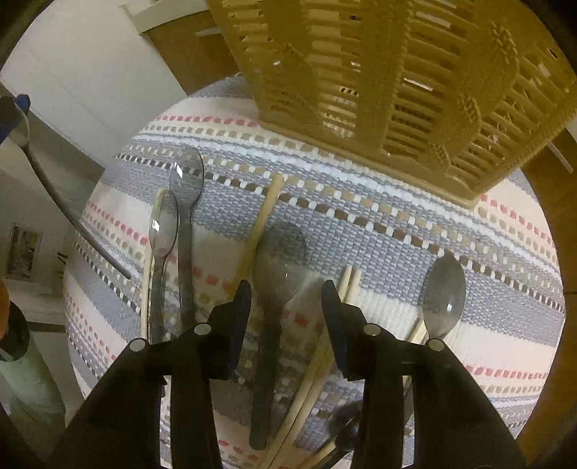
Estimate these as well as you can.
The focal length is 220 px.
Tell me the distance from the camera to the spot at pixel (431,311).
A. 101 mm B. 64 mm C. 40 mm D. 25 mm
Answer: A
Tell me the distance from the camera to the spot at pixel (471,224).
A. 537 mm B. 105 mm C. 312 mm D. 181 mm
Answer: B
Tell me the distance from the camera to the spot at pixel (397,204).
A. 118 mm B. 256 mm
Answer: A
Tell me the distance from the camera to the spot at pixel (416,208).
A. 115 mm B. 62 mm C. 34 mm
Answer: A
Tell me the distance from the camera to the spot at pixel (295,205).
A. 69 mm B. 129 mm
Answer: B
Tell me the distance from the camera to the spot at pixel (475,263).
A. 100 mm B. 151 mm
Answer: A
